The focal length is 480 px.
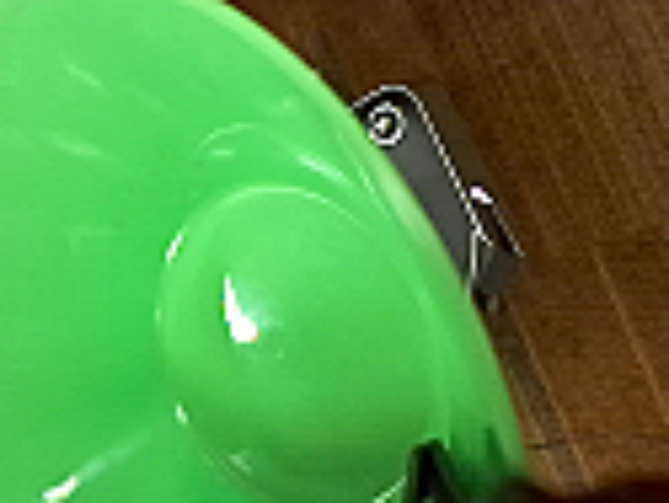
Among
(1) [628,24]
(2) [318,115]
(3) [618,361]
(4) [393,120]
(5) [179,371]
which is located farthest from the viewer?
(3) [618,361]

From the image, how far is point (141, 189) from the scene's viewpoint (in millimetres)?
182

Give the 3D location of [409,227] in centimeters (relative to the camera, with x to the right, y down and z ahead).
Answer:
(1.6, -0.5, 10.5)

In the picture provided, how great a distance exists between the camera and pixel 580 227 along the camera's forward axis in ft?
2.859

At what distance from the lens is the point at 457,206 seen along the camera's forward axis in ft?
2.119

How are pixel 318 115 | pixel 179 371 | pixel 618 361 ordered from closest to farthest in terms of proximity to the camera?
pixel 318 115
pixel 179 371
pixel 618 361

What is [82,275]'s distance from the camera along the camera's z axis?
18.6cm

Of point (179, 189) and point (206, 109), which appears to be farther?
point (179, 189)

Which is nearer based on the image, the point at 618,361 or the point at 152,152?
the point at 152,152

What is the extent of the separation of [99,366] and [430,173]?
21.15 inches

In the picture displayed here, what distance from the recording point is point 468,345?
0.359 ft

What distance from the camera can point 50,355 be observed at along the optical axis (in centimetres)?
18.4

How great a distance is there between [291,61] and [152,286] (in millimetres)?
117

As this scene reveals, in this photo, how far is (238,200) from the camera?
0.181 metres

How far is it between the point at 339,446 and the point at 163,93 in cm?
13.2

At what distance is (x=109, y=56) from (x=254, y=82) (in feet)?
0.160

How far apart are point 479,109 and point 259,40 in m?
0.863

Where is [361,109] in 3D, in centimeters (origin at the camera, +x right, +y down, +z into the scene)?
(3.9, -20.5, 69.7)

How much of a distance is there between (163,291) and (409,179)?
0.529 meters

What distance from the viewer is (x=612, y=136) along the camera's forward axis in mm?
814

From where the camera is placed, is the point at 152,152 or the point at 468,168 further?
the point at 468,168

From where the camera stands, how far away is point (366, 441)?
0.165 metres

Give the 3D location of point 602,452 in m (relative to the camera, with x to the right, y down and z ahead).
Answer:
(0.541, 0.408, 0.938)
